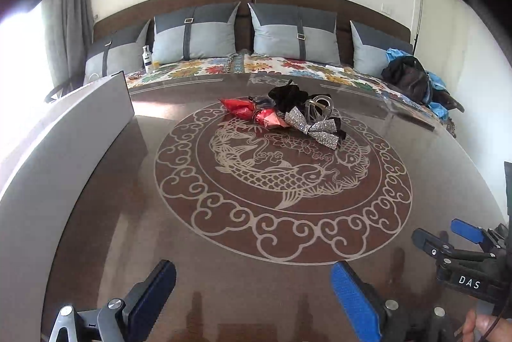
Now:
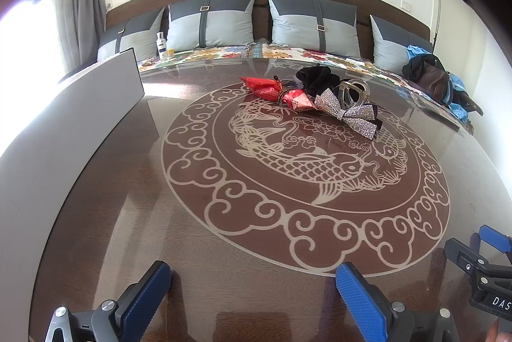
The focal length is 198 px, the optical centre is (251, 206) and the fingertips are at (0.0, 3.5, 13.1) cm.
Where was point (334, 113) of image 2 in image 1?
[300, 129]
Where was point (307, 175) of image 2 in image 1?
[272, 185]
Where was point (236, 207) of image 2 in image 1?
[215, 214]
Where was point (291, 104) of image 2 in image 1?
[262, 122]
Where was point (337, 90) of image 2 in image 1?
[304, 106]
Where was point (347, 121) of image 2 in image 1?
[312, 135]
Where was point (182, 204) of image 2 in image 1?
[173, 213]
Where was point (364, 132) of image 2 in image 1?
[328, 143]
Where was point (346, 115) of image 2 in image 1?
[311, 129]
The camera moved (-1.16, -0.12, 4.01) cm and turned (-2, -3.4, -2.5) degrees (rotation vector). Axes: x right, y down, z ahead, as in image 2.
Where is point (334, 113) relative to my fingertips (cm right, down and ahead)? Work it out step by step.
Same point in image 1: (300, 129)
Lens distortion: too large to triangulate
Estimated depth ~ 20.5 cm
Right of the camera ~ 10.0 cm
Down from the camera ~ -11.2 cm
Offset = (right, down, depth) - fingertips = (10.0, -11.2, 20.5) - (0.0, 3.5, 13.1) = (10.0, -14.7, 7.4) cm
Between the fingers? no
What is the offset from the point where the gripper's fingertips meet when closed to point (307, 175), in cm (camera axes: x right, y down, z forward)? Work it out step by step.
Same point in image 1: (272, 185)
Lens distortion: small
Without the rotation = (272, 185) rotated by (2, 3.4, 2.5) degrees = (285, 179)
Shift in x = 285 - 307 = -22 px
Pixels from centre = 285 - 251 = 34 px
Depth = (focal length * move right - pixels from centre * move ahead) / shift = (198 * (-1.16) - 34 * 4.01) / (-22) = (-229.68 - 136.34) / (-22) = -366.02 / (-22) = 16.6 cm
Right of the camera ~ 4.8 cm
Down from the camera ~ -2.8 cm
Offset = (right, down, depth) - fingertips = (4.8, -2.8, 16.6) - (0.0, 3.5, 13.1) = (4.8, -6.3, 3.5) cm
Between the fingers? no
